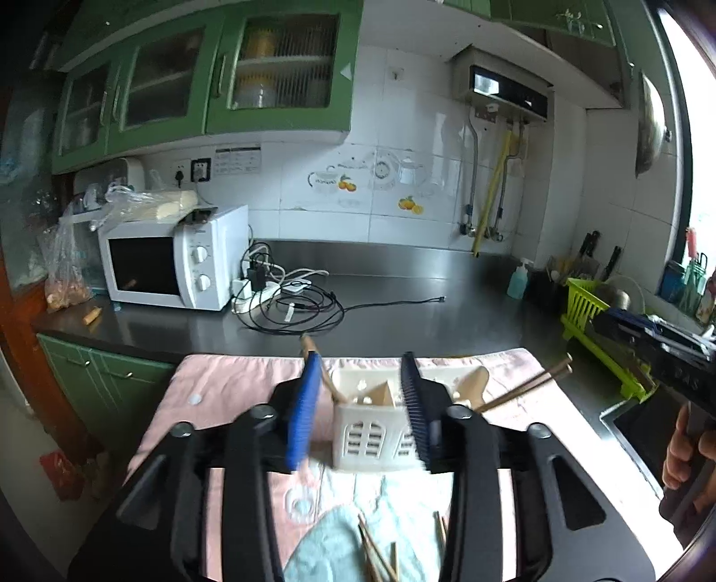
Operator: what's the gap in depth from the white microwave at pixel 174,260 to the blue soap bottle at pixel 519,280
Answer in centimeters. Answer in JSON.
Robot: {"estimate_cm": 37.4}
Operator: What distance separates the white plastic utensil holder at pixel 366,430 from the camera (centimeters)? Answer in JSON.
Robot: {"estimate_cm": 27.1}
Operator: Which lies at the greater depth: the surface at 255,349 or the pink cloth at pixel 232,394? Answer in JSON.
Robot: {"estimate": "surface at 255,349"}
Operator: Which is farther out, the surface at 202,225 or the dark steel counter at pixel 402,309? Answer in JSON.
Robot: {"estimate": "dark steel counter at pixel 402,309"}
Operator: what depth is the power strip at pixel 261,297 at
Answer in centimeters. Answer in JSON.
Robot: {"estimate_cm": 75.1}
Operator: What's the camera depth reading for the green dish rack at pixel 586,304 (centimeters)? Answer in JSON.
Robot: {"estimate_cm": 61.1}
